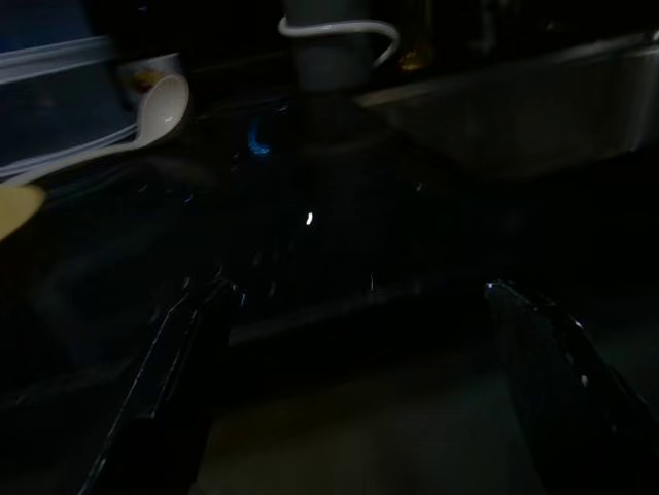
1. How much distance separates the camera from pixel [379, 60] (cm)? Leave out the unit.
60.7
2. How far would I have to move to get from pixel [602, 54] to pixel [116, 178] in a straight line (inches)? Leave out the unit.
27.6
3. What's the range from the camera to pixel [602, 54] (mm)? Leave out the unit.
641
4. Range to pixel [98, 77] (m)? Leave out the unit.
0.475
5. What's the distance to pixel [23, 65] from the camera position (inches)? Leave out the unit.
16.2
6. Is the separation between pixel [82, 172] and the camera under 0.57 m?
Yep.
